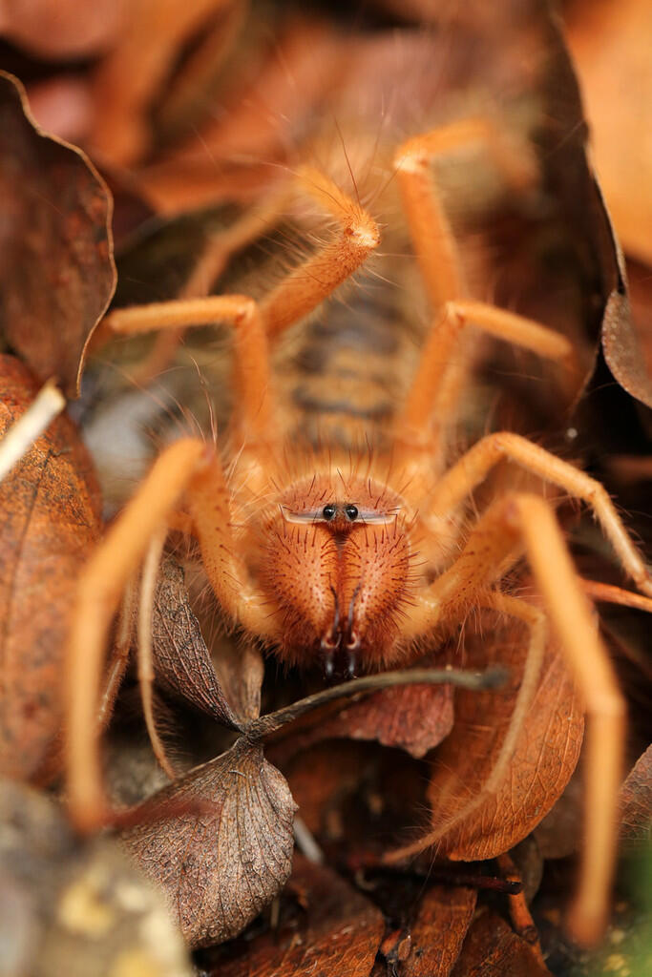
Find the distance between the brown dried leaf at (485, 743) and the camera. 83 mm.
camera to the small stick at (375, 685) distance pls 76 mm.
